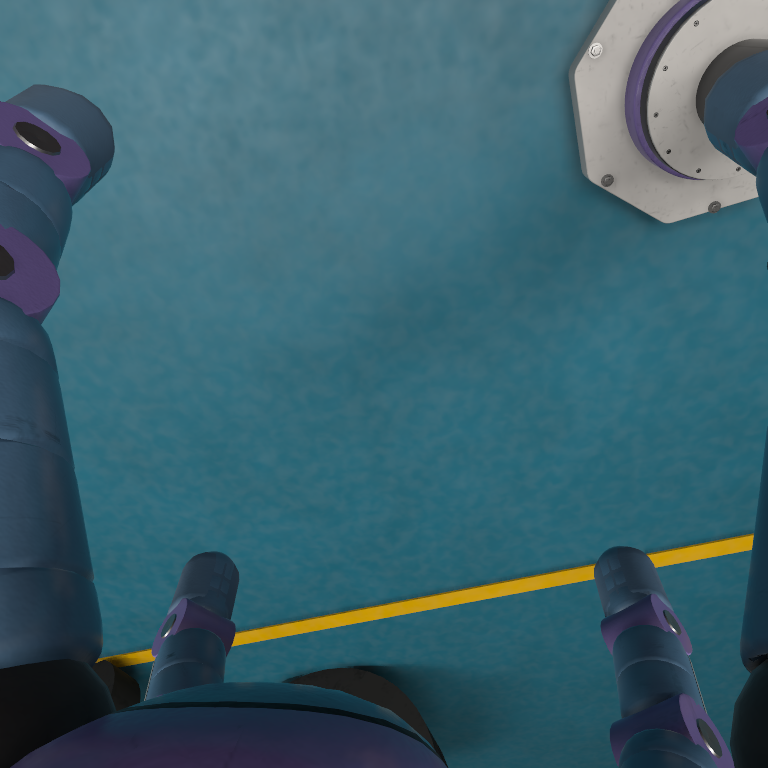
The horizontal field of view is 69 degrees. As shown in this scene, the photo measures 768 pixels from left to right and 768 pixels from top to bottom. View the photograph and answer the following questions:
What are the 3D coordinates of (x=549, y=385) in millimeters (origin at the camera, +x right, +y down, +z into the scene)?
(446, 4, 1504)

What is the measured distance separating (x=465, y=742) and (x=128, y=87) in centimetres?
281.8

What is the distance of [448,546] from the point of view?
1857 mm

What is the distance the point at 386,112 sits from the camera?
1.15 m

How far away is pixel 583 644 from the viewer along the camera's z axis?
2.14 metres

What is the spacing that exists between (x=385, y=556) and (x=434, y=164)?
1.27m

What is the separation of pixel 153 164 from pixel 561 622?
1980 mm

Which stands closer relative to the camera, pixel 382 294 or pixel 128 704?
pixel 382 294

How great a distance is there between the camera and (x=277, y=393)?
5.049 feet

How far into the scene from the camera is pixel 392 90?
1.13 metres

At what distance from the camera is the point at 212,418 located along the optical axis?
5.220 feet

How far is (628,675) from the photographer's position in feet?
0.53

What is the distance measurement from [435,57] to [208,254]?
658mm

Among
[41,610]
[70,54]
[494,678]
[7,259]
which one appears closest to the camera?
[41,610]

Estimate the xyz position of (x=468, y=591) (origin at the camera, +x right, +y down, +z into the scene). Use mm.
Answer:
(297, 730, 1963)

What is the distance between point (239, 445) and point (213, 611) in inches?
59.02

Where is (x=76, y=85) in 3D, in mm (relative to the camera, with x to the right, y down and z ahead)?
(-627, -609, 1138)

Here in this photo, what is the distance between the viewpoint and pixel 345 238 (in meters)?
1.30

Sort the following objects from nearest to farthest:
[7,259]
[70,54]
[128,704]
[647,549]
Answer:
[7,259] < [70,54] < [647,549] < [128,704]

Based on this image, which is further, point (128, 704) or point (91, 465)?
point (128, 704)

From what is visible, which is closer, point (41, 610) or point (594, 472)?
point (41, 610)

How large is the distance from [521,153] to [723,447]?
3.432ft

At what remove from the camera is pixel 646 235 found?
127.8cm
